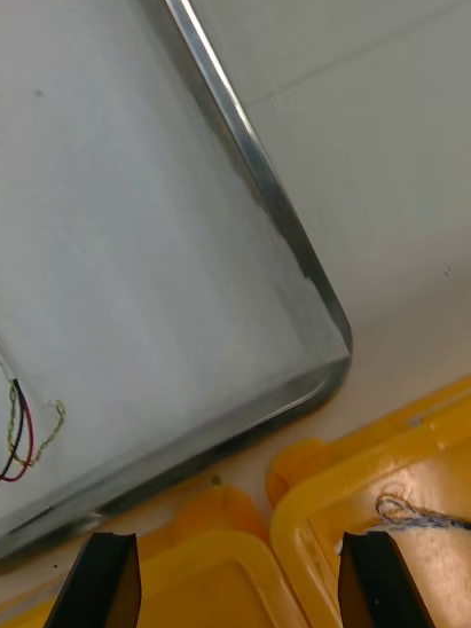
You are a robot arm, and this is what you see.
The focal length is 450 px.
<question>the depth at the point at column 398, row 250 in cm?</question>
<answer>27.3cm</answer>
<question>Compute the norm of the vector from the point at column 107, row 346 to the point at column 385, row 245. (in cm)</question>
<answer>17.5cm</answer>
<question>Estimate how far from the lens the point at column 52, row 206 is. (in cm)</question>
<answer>25.4cm</answer>
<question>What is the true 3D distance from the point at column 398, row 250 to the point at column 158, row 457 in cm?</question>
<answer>18.6cm</answer>
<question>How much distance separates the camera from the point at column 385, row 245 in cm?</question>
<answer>27.2cm</answer>
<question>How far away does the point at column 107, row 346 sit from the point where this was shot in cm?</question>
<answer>26.0cm</answer>
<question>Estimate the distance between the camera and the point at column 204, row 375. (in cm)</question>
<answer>26.5cm</answer>
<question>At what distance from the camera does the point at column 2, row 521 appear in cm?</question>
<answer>25.9cm</answer>
